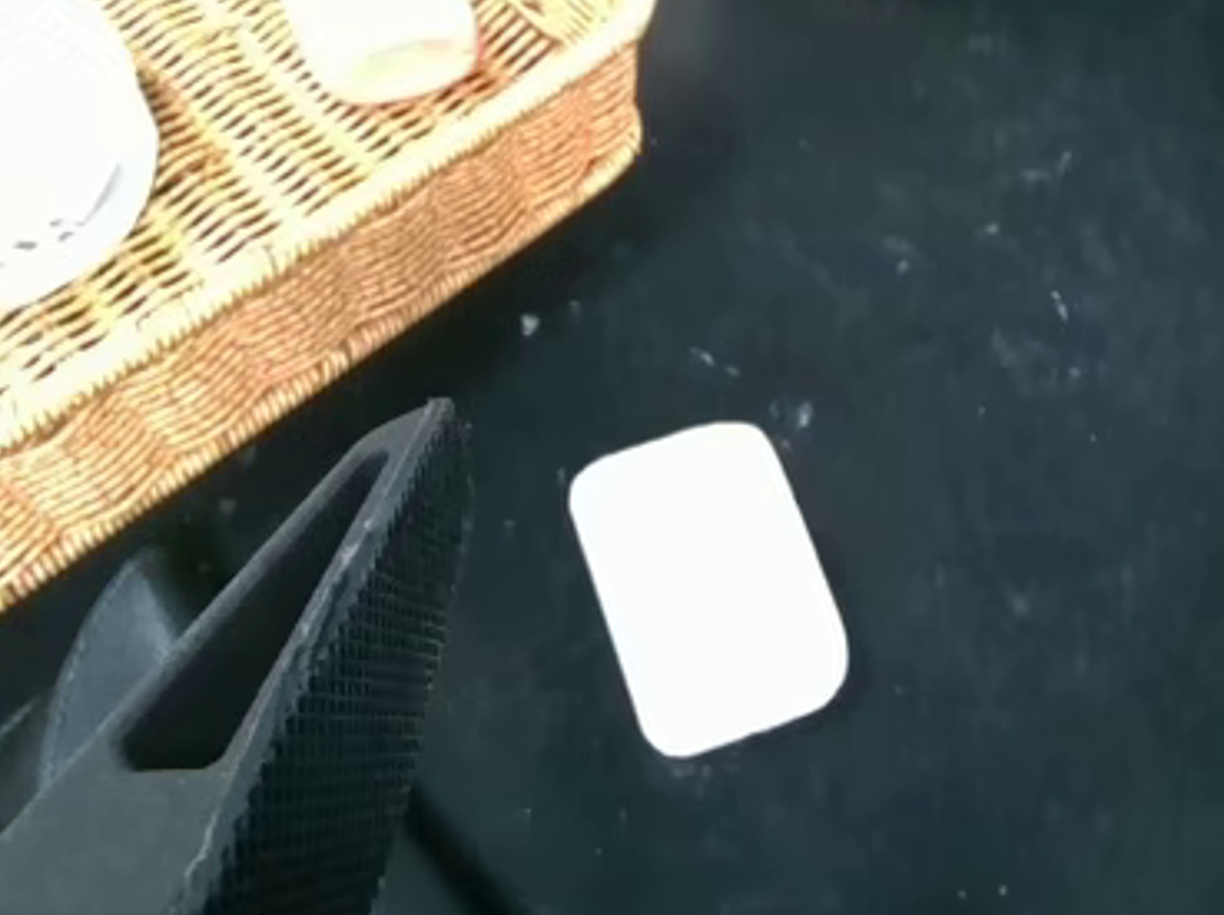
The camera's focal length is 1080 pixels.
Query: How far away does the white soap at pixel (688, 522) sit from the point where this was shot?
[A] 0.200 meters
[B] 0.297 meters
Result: B
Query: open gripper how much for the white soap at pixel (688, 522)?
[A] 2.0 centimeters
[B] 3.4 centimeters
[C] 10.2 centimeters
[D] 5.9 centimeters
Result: D
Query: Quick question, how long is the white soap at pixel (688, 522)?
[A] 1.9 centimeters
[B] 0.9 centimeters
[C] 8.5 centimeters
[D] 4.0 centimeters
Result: C
